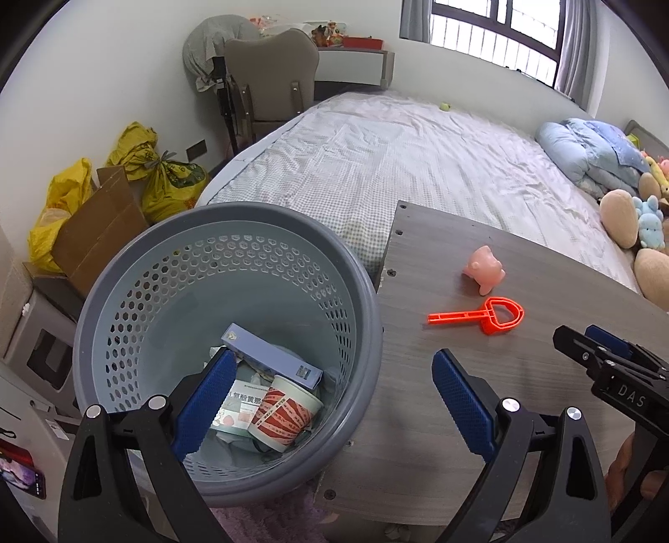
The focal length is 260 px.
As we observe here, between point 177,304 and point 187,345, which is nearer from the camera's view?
point 177,304

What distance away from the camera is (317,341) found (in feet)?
1.05

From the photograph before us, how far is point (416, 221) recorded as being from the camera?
0.27m

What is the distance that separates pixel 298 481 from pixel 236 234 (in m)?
0.24

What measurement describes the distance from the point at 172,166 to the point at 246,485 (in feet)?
4.16

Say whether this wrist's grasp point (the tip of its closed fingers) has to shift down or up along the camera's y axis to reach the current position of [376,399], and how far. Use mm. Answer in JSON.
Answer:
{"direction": "down", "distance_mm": 46}

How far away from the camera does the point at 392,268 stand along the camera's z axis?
230mm

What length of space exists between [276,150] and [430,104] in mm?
1070

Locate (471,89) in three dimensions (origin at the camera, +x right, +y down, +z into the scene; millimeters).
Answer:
(851, -1192, 1098)

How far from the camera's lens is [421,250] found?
0.802ft

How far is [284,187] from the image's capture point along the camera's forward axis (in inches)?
18.29

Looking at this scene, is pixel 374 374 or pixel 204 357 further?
pixel 204 357

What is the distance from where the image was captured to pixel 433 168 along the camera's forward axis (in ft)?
1.81

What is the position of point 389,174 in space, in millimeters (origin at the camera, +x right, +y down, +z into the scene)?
(117, -226, 512)

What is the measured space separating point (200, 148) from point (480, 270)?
164.0 cm

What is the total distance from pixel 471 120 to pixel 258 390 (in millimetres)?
1409

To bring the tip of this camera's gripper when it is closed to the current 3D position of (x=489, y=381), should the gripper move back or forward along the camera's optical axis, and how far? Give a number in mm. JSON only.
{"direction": "forward", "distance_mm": 30}

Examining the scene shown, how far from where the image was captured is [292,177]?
484mm

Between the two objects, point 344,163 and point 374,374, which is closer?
point 374,374

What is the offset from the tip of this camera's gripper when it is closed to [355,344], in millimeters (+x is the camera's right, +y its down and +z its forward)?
(15, 11, 47)

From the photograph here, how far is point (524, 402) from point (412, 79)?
1.74 metres

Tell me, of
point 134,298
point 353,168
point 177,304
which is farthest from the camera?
point 353,168

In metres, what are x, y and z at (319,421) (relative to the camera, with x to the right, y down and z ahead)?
(-0.018, 0.171, 0.277)

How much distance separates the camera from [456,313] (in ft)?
0.61

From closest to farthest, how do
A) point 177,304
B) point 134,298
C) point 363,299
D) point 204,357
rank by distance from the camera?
point 363,299
point 134,298
point 177,304
point 204,357

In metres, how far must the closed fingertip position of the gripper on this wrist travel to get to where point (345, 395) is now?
0.03

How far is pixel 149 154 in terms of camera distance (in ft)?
2.67
